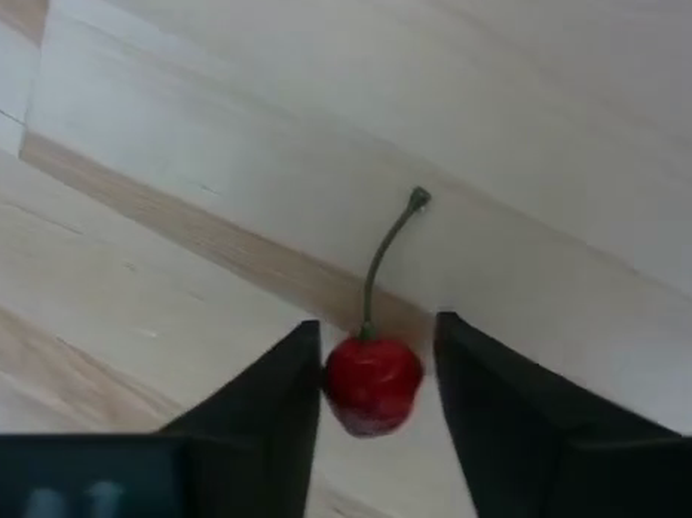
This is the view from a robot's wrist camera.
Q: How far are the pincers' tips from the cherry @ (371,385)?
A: 18 mm.
